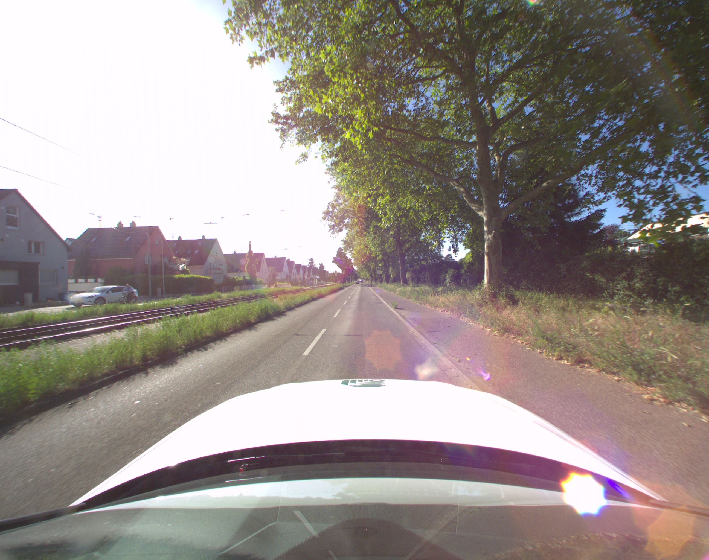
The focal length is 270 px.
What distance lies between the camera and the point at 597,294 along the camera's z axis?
1116 centimetres

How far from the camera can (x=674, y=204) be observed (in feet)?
12.6

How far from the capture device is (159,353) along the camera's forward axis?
17.9 ft

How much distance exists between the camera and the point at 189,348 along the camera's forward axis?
6.18 m

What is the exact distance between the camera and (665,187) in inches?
153

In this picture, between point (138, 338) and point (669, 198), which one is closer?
point (669, 198)

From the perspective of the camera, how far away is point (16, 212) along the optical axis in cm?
2375

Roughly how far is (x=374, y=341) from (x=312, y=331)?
8.32 ft

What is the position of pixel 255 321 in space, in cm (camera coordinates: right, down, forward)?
(-395, 162, 1003)

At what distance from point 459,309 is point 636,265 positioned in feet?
21.6

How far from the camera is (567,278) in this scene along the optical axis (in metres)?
13.0

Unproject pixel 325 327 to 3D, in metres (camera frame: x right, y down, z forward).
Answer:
(-1.18, 1.66, 9.14)

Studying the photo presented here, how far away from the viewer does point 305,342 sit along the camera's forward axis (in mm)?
6878

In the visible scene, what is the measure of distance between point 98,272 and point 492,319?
48196 millimetres

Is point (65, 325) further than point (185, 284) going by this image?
No

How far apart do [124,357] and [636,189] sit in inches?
363

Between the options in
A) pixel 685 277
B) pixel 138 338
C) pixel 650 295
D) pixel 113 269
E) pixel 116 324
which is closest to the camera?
pixel 138 338

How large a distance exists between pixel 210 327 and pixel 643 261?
14995mm

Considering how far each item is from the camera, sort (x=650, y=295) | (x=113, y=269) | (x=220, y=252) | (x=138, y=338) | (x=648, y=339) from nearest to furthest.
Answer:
(x=648, y=339) → (x=138, y=338) → (x=650, y=295) → (x=113, y=269) → (x=220, y=252)

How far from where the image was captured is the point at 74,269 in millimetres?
35651

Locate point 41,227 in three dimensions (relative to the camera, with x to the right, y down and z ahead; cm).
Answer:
(-3032, -483, 2532)

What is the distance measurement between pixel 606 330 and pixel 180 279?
4187 centimetres

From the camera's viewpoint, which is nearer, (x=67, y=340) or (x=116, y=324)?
(x=67, y=340)
